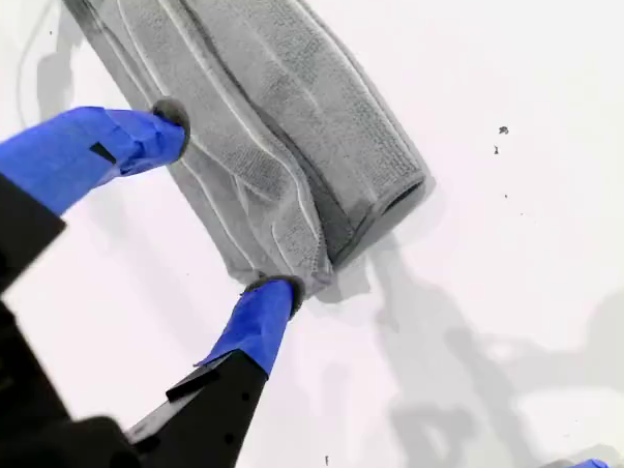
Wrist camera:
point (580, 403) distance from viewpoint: 19.5 cm
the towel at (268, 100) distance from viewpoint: 23.6 cm
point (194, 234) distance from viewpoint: 30.9 cm
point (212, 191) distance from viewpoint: 27.8 cm
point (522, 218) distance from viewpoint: 19.6 cm
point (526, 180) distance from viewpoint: 19.3 cm
